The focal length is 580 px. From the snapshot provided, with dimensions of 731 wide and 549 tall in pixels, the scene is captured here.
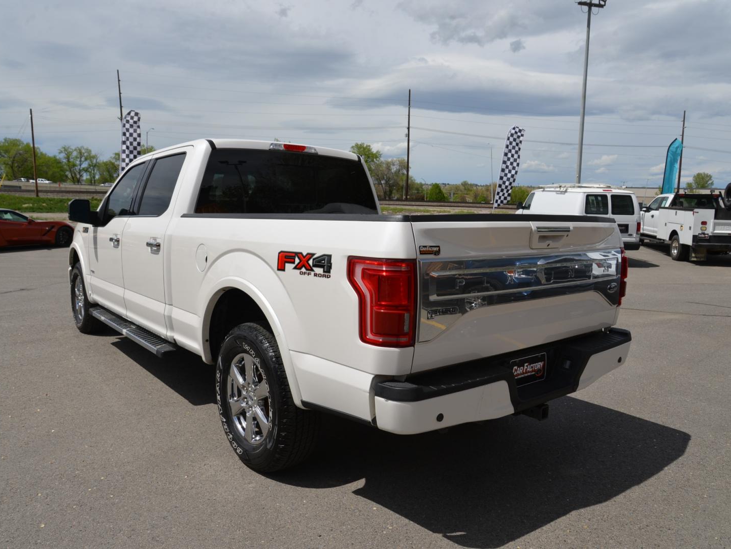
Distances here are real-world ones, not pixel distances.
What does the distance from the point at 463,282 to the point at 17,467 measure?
2.91 m

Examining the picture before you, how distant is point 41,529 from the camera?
2.82 m

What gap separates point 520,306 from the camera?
3.10 meters

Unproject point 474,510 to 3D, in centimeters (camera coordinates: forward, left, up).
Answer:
(309, -58, -126)

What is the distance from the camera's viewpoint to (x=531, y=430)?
13.8ft

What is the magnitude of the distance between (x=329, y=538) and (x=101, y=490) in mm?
1371

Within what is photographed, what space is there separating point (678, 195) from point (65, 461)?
1865cm

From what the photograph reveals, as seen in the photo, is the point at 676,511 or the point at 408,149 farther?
the point at 408,149

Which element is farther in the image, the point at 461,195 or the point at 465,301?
the point at 461,195

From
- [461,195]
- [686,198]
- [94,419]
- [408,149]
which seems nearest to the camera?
[94,419]

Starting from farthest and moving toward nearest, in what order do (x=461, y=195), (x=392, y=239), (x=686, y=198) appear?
(x=461, y=195), (x=686, y=198), (x=392, y=239)

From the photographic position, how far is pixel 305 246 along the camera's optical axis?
117 inches

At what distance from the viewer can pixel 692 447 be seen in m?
3.98

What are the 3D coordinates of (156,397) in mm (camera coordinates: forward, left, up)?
(4724, 1727, -1015)

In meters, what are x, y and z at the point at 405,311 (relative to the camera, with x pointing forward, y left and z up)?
(2.61, -0.18, -0.17)

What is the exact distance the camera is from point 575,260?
3.42m

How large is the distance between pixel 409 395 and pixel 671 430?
8.93 ft

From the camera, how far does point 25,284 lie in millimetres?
10508

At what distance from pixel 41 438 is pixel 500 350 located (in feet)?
10.2

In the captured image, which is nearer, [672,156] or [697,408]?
[697,408]

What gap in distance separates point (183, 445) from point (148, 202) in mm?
2118

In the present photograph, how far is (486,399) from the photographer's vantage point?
2865 millimetres

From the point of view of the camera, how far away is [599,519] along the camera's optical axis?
3024 mm
